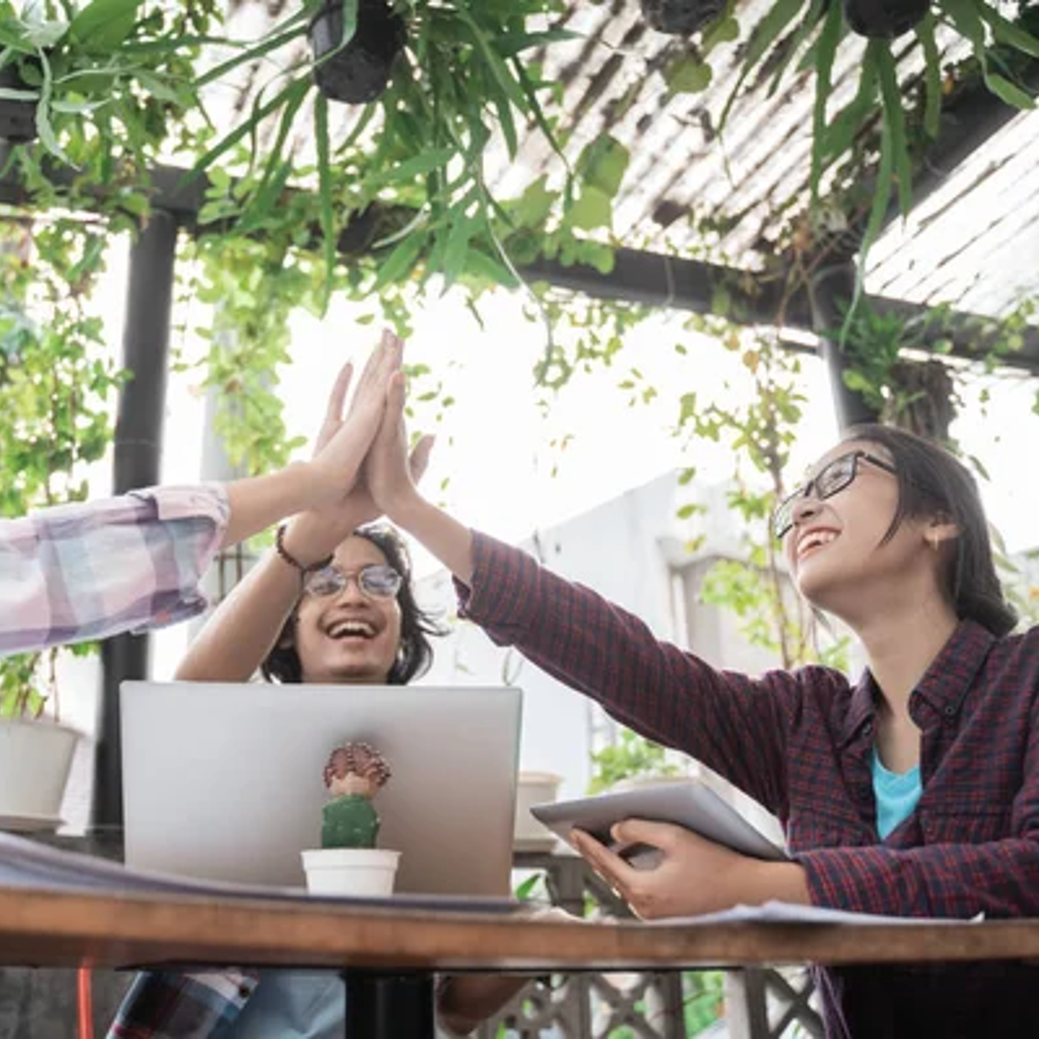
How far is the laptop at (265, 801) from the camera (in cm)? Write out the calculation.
Opposite edges: (121, 786), (516, 793)
Actual size ≈ 32.2 cm
Size in the image = √((516 - 121)² + (793 - 786)²) = 395 px
Focal length ≈ 1230 px
Depth = focal length · actual size / size in the image = 1230 · 32.2 / 395 = 100.3 cm
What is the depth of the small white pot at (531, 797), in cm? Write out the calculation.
Opposite edges: (539, 771), (535, 851)
Actual size ≈ 16.7 cm
Size in the image = √((539 - 535)² + (851 - 771)²) = 80 px
Depth = focal length · actual size / size in the image = 1230 · 16.7 / 80 = 256.8 cm
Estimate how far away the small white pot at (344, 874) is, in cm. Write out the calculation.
Opposite edges: (302, 866), (398, 866)
Actual size ≈ 7.1 cm
Size in the image = 398 - 302 = 96 px
Depth = focal length · actual size / size in the image = 1230 · 7.1 / 96 = 91.0 cm
